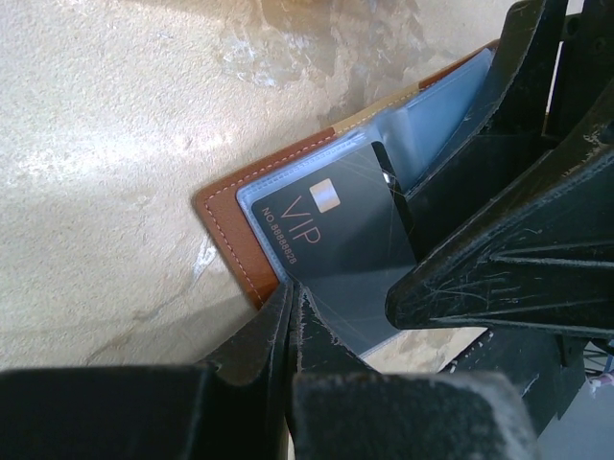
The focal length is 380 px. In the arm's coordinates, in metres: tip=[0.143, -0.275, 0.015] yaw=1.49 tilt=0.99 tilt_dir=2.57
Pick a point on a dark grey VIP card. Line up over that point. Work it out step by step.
Dark grey VIP card: pixel (333, 225)
Spot straight below the gripper: (284, 292)
Gap right in the picture: about 0.011 m
Gap up in the picture: about 0.028 m
Picture right, in the arm's axes = (cos(yaw), sin(yaw)) = (cos(1.49), sin(1.49)) = (0.081, 0.997)
Picture up, in the arm's axes = (-sin(yaw), cos(yaw)) = (-0.997, 0.081)
Move = gap right * picture right + gap up * picture up = 0.011 * (0.081, 0.997) + 0.028 * (-0.997, 0.081) = (-0.027, 0.013) m
Goal = tip + move = (0.143, -0.275) + (-0.027, 0.013) = (0.116, -0.262) m
Length of the move = sqrt((-0.027)^2 + 0.013^2) = 0.030 m
Lined up already (within 0.02 m)? 0.030 >= 0.02, so no
